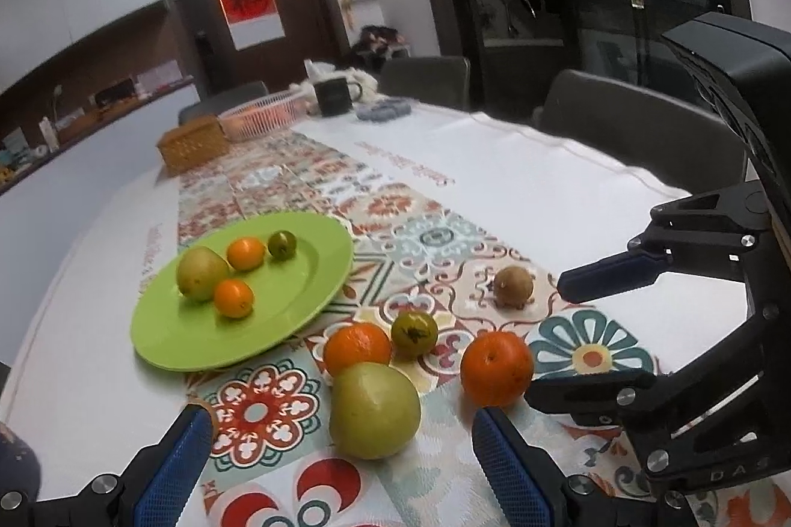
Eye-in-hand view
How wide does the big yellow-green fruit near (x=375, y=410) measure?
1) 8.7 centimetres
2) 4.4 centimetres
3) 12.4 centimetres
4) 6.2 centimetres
2
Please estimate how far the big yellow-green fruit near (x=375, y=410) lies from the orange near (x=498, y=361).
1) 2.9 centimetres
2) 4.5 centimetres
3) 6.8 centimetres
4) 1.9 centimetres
3
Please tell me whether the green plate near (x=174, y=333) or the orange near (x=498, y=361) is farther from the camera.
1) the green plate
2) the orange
1
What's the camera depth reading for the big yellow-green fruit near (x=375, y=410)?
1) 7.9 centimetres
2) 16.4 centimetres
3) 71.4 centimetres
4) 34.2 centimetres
2
